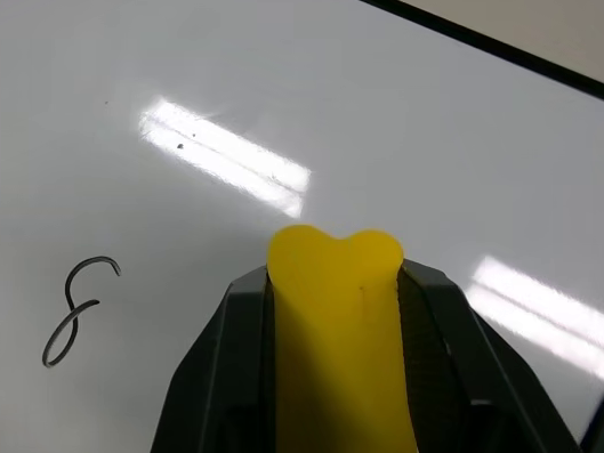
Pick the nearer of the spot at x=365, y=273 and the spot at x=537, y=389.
The spot at x=537, y=389

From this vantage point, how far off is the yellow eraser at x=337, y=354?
Around 8.7 cm

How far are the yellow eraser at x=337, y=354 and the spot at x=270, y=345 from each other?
Around 1.6 cm

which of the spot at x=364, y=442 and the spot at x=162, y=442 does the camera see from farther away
The spot at x=364, y=442

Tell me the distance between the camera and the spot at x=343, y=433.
Around 8.2 cm

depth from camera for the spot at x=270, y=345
Around 7.7 cm

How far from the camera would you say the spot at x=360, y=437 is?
Around 8.1 cm

